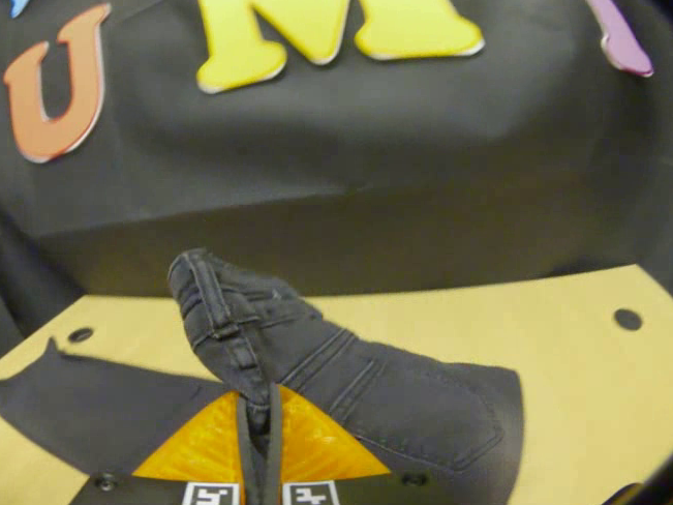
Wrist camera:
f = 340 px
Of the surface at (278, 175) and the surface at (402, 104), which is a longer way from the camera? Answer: That would be the surface at (278, 175).
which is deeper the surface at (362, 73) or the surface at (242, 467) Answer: The surface at (362, 73) is further away.
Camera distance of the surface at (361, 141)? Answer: It's roughly 399 mm from the lens.
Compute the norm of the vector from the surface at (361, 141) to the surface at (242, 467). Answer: It comes to 401 mm.
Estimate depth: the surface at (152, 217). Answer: The camera is 469 mm from the surface at (152, 217).
